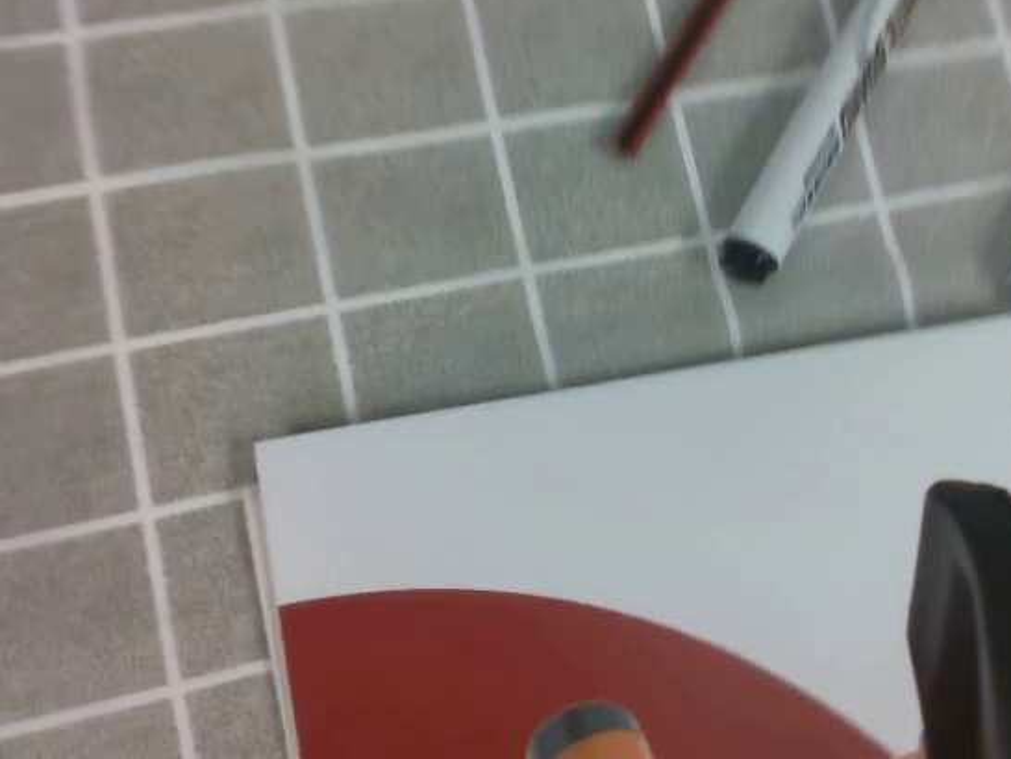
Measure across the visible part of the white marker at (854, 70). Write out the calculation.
Physical span ~ 1.4 cm
Endpoints: (828, 56), (875, 82)
Span in the image = sqrt((875 - 828)**2 + (82 - 56)**2) = 54 px
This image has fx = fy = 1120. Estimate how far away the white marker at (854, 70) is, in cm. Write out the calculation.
Depth = focal length * physical span / span in the image = 1120 * 1.4 / 54 = 29.0 cm
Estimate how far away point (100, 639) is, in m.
0.25
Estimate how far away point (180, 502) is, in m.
0.26
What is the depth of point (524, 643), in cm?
25.8
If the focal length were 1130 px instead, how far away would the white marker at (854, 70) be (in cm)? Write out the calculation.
Depth = focal length * physical span / span in the image = 1130 * 1.4 / 54 = 29.3 cm
